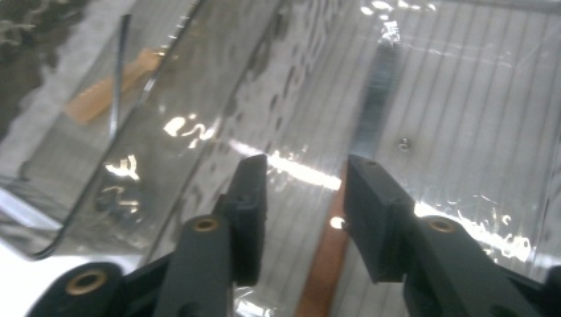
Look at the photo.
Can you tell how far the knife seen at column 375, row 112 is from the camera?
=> 0.187 m
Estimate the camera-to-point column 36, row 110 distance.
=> 0.241 m
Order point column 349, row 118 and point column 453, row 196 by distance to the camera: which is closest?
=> Point column 453, row 196
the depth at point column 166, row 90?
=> 0.142 m
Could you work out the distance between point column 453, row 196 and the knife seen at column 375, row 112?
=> 0.067 m
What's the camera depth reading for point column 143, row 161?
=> 0.145 m
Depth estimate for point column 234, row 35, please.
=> 0.177 m
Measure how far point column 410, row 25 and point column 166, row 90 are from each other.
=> 0.171 m
